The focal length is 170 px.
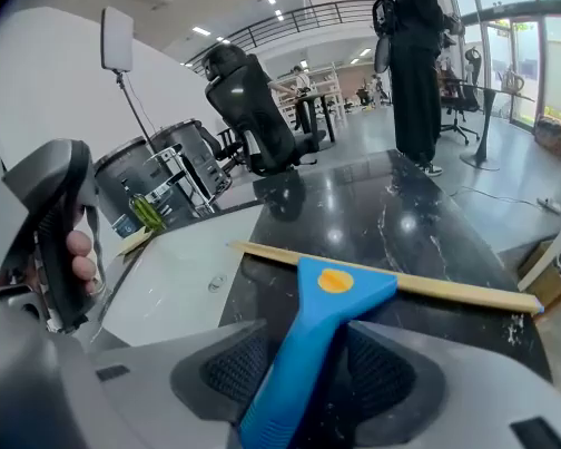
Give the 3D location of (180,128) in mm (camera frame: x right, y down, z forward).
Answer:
(-1127, -1075, 1683)

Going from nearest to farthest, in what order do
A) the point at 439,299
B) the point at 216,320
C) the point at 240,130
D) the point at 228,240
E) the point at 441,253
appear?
the point at 439,299 → the point at 441,253 → the point at 216,320 → the point at 228,240 → the point at 240,130

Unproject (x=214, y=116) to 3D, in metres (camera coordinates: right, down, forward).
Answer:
(-1.524, -2.421, 3.454)

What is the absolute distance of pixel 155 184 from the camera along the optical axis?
1.274 meters

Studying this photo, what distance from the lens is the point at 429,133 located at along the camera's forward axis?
2.847 feet

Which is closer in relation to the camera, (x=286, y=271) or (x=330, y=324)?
(x=330, y=324)

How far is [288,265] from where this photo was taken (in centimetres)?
18.1

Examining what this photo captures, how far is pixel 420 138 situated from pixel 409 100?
29.2 cm

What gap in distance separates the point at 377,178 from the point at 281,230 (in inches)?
7.06

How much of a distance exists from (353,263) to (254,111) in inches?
41.32

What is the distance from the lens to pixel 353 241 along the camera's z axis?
17.4 centimetres

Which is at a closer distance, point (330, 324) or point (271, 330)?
point (330, 324)

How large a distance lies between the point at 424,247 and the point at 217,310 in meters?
0.234

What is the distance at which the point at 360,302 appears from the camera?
0.337ft

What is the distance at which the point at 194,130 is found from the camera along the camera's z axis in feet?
6.153

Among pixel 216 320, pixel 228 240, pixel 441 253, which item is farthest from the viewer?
pixel 228 240

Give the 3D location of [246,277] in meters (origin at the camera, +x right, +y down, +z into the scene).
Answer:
(-0.041, 0.063, 0.194)

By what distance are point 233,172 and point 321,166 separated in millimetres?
3419

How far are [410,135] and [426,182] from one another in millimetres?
1229

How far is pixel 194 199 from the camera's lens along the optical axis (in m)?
0.442

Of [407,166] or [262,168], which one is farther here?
[262,168]

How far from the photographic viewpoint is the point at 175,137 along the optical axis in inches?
63.89

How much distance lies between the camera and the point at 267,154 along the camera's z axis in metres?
1.052
